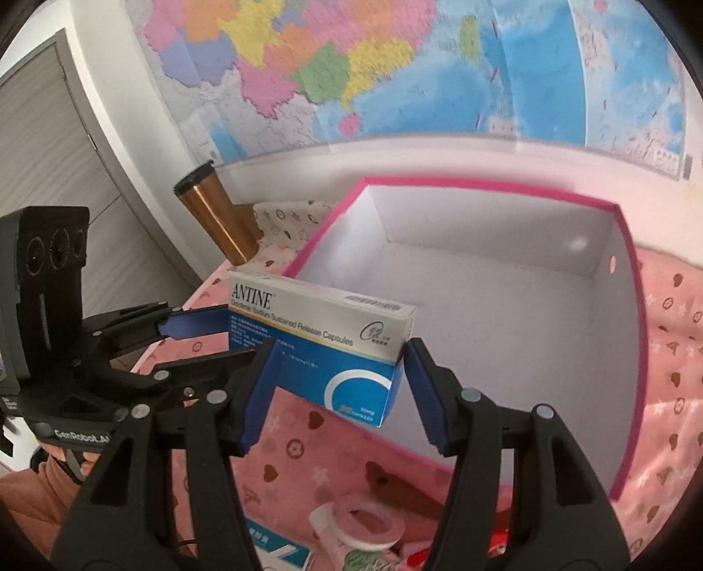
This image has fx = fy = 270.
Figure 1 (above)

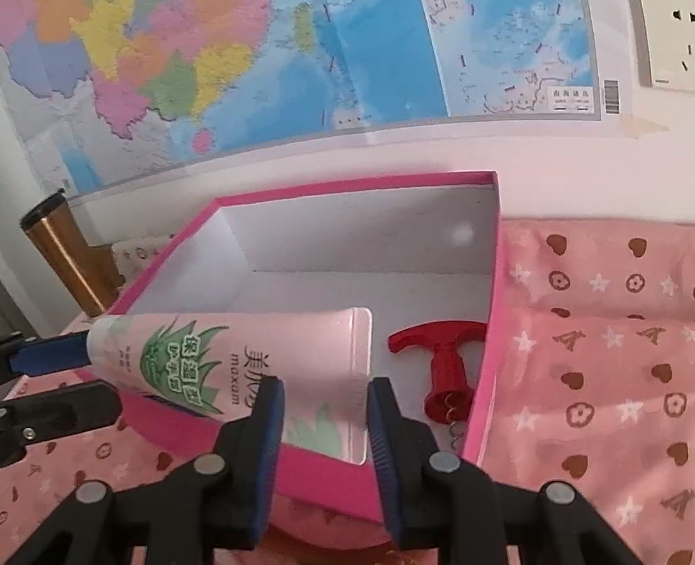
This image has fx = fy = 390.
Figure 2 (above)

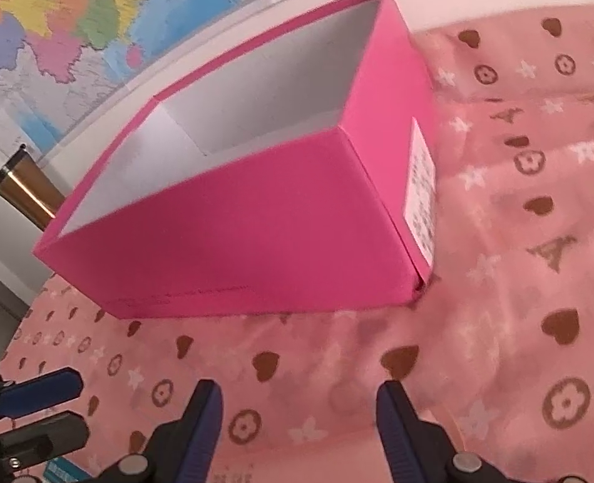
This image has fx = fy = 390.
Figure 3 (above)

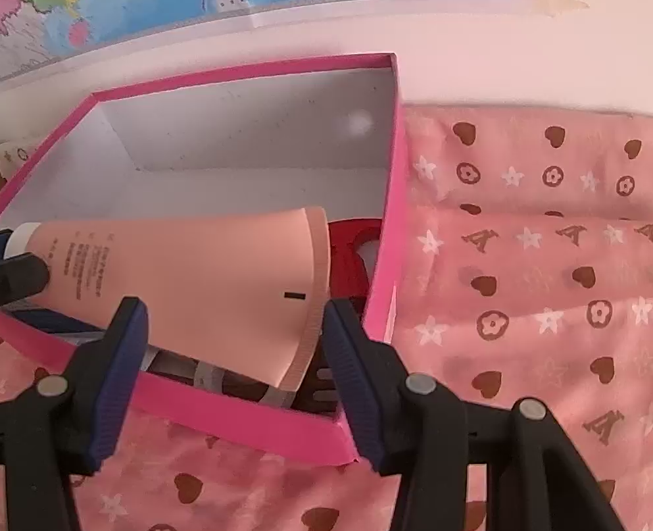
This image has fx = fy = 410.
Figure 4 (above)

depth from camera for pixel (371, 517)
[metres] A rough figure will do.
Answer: 0.18 metres
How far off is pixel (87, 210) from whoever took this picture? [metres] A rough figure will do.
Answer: 0.34 metres
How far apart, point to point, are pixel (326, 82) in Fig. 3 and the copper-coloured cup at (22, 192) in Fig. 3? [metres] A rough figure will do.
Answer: 0.47 metres
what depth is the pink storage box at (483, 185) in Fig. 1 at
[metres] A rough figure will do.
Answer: 0.23 metres
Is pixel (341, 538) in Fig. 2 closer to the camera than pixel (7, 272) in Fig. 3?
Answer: Yep
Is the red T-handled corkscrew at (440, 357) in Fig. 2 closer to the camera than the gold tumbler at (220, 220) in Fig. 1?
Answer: Yep
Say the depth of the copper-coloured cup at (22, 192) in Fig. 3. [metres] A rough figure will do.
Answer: 0.48 metres
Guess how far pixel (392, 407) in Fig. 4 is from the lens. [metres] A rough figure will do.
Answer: 0.08 metres
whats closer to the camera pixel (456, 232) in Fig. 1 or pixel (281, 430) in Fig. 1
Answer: Pixel (281, 430) in Fig. 1
